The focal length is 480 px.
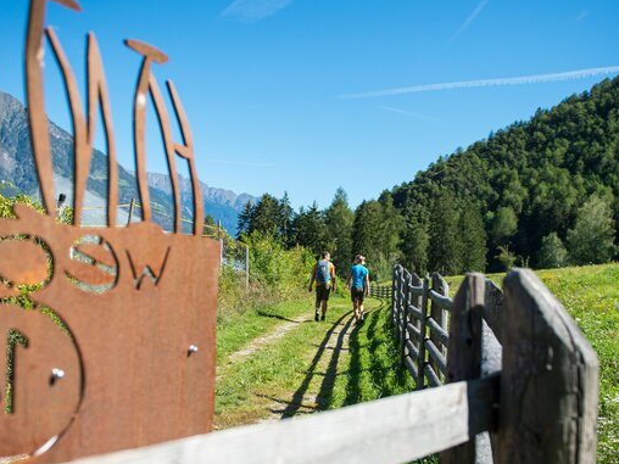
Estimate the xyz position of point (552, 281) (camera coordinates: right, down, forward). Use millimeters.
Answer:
(7222, 1489, 14247)

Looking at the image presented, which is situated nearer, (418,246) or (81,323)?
(81,323)

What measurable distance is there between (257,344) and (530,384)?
7905 mm

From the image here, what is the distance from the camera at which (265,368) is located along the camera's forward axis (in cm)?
717

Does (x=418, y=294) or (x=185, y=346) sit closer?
(x=185, y=346)

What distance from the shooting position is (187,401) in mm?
1927

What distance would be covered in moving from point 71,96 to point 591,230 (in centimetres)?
6760

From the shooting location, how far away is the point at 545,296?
60.9 inches

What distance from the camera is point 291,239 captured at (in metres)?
68.2

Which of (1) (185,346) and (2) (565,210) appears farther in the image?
(2) (565,210)

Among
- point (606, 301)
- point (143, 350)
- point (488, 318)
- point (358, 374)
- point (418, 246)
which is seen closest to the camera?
point (143, 350)

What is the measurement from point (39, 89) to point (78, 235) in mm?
471

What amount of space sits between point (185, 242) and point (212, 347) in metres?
0.46

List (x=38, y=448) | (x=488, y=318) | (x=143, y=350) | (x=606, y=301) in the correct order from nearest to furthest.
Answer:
(x=38, y=448)
(x=143, y=350)
(x=488, y=318)
(x=606, y=301)

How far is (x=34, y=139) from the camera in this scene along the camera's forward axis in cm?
149

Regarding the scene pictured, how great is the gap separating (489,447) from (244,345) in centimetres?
719

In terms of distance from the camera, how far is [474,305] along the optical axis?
1816 mm

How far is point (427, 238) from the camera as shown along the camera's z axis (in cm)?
7645

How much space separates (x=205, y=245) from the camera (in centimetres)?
206

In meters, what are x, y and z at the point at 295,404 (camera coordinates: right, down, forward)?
(-0.16, 2.06, 5.75)

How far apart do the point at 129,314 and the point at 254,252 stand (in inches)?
684

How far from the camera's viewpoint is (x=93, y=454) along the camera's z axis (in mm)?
1602

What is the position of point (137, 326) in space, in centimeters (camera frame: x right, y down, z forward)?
(-61, 34, 173)
